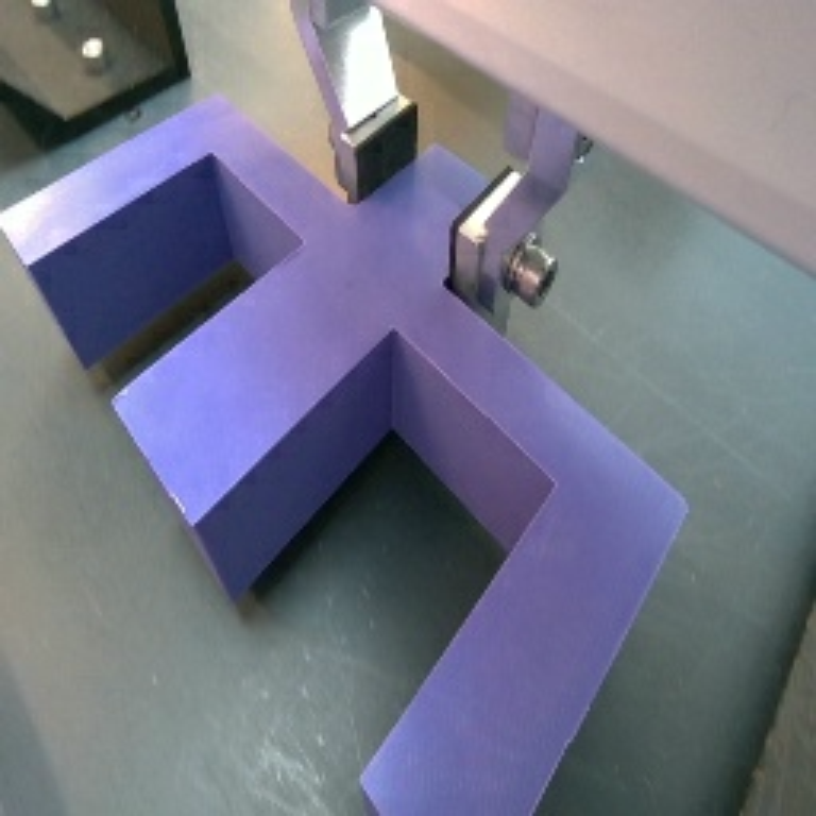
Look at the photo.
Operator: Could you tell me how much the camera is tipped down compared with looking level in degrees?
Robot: 54 deg
